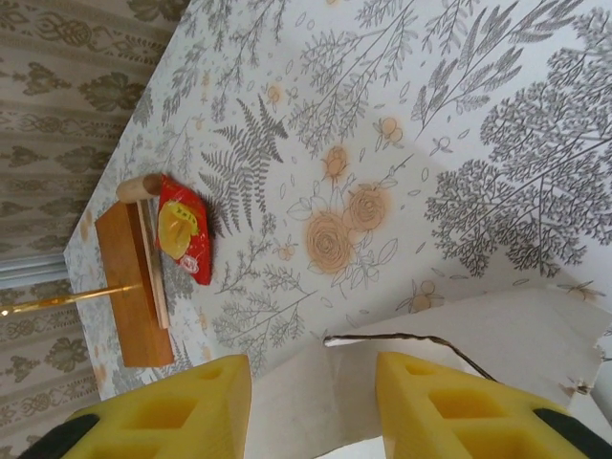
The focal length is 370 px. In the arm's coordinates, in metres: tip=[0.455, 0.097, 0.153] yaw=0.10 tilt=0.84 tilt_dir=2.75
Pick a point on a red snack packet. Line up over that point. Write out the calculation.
Red snack packet: at (184, 239)
Where the gripper would land: (347, 354)
Error right in the image ≈ -0.285 m
Error up in the image ≈ 0.004 m
Image right, in the arm's axes = (cos(yaw), sin(yaw)) = (cos(0.10), sin(0.10)) = (0.995, 0.100)
Image up, in the arm's axes = (-sin(yaw), cos(yaw)) = (-0.100, 0.995)
Move = error right · image right + error up · image up = -0.285 · (0.995, 0.100) + 0.004 · (-0.100, 0.995) = (-0.284, -0.025) m
Goal = tip + move = (0.455, 0.097) + (-0.284, -0.025) = (0.171, 0.072) m
Length of the move = √((-0.284)² + (-0.025)²) = 0.285 m
Lined up to begin with (within 0.02 m)? 0.285 ≥ 0.02, so no
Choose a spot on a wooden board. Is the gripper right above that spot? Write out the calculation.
Wooden board: at (145, 343)
Where the gripper would land: (347, 354)
Error right in the image ≈ -0.396 m
Error up in the image ≈ -0.132 m (measured in the arm's xy plane; from this camera angle, the point appears above the landing spot)
Image right, in the arm's axes = (cos(yaw), sin(yaw)) = (cos(0.10), sin(0.10)) = (0.995, 0.100)
Image up, in the arm's axes = (-sin(yaw), cos(yaw)) = (-0.100, 0.995)
Move = error right · image right + error up · image up = -0.396 · (0.995, 0.100) + (-0.132) · (-0.100, 0.995) = (-0.381, -0.171) m
Goal = tip + move = (0.455, 0.097) + (-0.381, -0.171) = (0.074, -0.074) m
Length of the move = √((-0.381)² + (-0.171)²) = 0.418 m
Lined up (within 0.02 m)? 0.418 ≥ 0.02, so no
